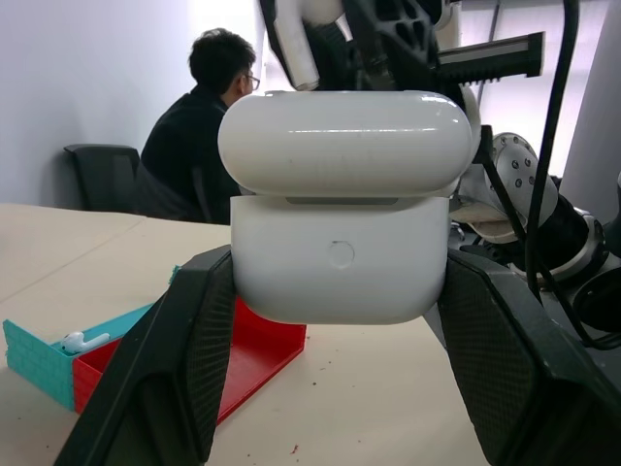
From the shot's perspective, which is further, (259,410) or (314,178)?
(259,410)

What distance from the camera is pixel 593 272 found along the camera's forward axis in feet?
0.903

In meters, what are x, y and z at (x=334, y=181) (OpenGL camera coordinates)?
(0.005, 0.011, -0.077)

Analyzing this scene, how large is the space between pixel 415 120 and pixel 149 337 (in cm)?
6.3

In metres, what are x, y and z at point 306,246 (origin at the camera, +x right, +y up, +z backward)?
(-0.001, -0.003, -0.084)

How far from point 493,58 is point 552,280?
0.184m

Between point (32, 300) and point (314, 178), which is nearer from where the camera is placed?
point (314, 178)

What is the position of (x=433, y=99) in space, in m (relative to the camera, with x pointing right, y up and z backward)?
(0.025, 0.028, -0.078)

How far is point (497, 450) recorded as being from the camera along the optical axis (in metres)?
0.066

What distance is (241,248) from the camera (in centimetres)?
8.7

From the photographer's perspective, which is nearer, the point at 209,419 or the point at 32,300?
the point at 209,419

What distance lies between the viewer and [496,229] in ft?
0.853

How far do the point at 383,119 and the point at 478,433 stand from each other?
2.51 inches

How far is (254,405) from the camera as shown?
0.850ft

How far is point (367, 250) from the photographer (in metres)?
0.084

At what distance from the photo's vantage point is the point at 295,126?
0.247 ft

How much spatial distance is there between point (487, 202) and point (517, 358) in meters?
0.194

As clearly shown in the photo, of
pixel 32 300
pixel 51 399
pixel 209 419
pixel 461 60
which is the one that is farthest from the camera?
pixel 32 300

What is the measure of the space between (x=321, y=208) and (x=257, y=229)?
1.5cm

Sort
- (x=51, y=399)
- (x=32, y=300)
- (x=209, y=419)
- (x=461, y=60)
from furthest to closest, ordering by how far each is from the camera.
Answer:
(x=32, y=300)
(x=51, y=399)
(x=461, y=60)
(x=209, y=419)

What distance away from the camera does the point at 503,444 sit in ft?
0.213

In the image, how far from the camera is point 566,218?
0.882 ft
